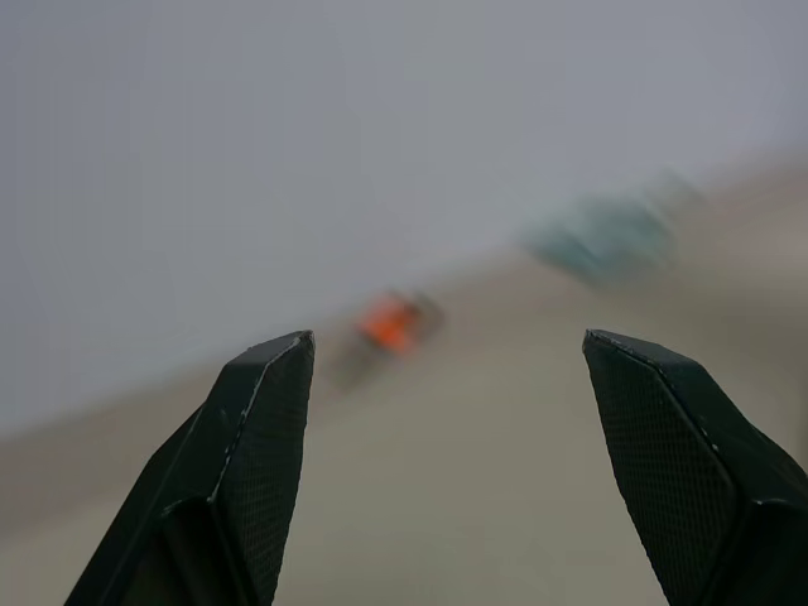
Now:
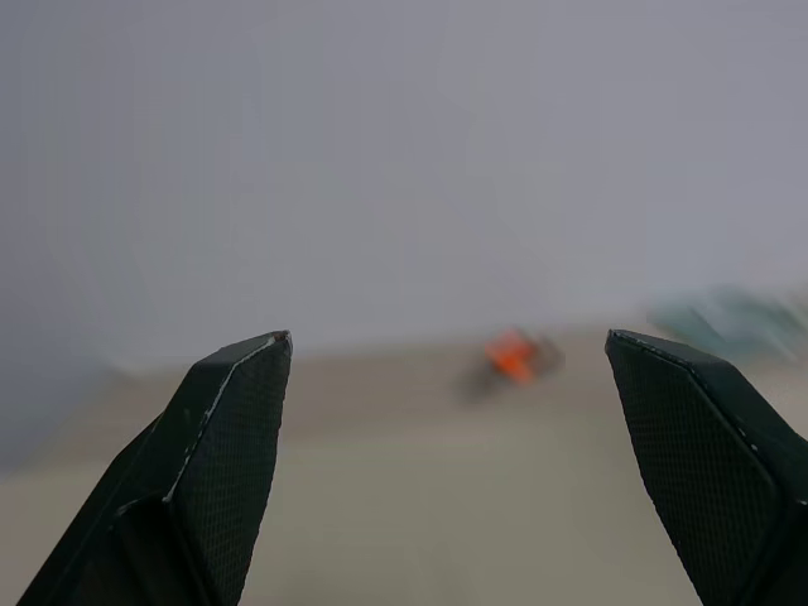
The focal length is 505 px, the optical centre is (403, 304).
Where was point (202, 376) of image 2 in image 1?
on the gripper
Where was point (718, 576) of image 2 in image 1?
on the gripper
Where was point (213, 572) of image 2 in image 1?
on the gripper
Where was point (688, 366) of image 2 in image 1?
on the gripper
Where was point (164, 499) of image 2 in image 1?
on the gripper
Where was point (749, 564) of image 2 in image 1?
on the gripper
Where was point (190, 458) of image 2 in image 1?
on the gripper
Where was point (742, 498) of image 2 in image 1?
on the gripper
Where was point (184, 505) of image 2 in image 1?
on the gripper
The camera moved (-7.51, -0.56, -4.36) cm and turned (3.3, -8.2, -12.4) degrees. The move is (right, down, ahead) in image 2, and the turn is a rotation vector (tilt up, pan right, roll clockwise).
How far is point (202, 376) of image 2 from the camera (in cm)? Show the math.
In image 1: it moves with the camera, so can't triangulate
Estimated depth ~ 7.2 cm
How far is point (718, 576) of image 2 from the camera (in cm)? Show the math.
In image 1: it moves with the camera, so can't triangulate
Estimated depth ~ 6.7 cm
